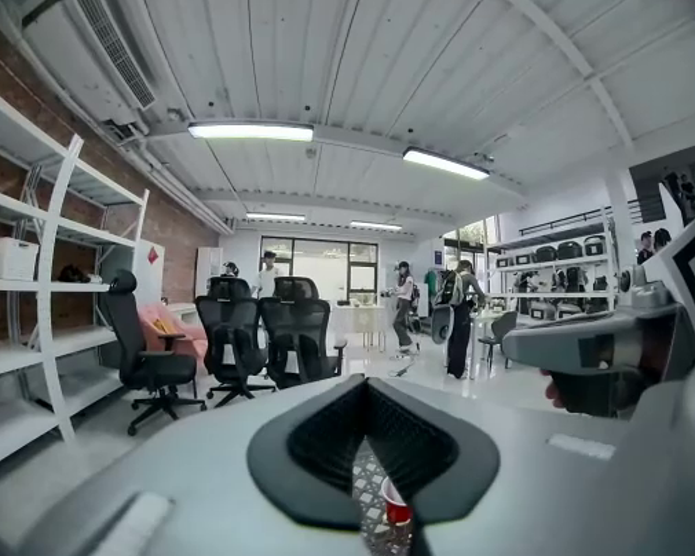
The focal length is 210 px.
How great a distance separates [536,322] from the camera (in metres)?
2.283

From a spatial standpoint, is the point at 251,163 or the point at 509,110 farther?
the point at 251,163

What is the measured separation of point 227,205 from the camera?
4.136 m

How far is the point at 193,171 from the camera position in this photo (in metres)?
2.797

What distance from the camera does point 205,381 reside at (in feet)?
6.483

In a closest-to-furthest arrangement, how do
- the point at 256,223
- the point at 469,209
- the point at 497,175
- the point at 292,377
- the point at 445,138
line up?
the point at 292,377
the point at 445,138
the point at 497,175
the point at 469,209
the point at 256,223

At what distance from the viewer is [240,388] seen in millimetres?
1682

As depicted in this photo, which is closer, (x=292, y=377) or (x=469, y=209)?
(x=292, y=377)

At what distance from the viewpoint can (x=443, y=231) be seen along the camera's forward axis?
4.770 metres

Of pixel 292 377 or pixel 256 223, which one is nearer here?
pixel 292 377

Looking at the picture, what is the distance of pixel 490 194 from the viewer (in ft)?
10.670

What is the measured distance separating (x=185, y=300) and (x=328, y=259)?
10.405 ft

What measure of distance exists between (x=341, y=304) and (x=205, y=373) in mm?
2355

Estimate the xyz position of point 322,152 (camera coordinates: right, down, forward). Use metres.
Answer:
(-0.356, -1.723, 2.585)

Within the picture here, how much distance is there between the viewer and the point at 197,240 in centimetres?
403.6

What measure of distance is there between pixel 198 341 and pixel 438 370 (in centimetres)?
297.2

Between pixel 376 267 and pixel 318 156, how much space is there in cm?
287.1

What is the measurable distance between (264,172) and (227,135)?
1497 millimetres

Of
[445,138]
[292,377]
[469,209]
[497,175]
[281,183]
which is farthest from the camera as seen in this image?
[469,209]

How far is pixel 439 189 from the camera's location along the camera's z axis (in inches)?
133.70

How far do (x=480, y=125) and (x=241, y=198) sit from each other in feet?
13.365

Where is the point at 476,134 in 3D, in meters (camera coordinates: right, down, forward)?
(1.525, -1.735, 1.916)

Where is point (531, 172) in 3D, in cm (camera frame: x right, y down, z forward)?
(288.4, -167.4, 235.6)
